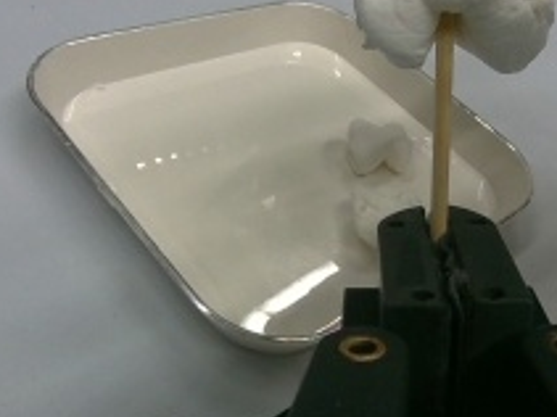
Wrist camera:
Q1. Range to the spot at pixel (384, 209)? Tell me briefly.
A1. I'd say 0.212 m.

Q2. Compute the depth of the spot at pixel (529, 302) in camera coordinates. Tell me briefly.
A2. Around 0.076 m.

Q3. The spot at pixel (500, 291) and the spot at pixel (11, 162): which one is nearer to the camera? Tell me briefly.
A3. The spot at pixel (500, 291) is closer.

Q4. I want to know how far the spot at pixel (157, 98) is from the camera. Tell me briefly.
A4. Looks like 0.239 m.

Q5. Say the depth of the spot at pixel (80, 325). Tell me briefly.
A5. Around 0.170 m.

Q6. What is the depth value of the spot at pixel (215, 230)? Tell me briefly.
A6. Around 0.198 m.

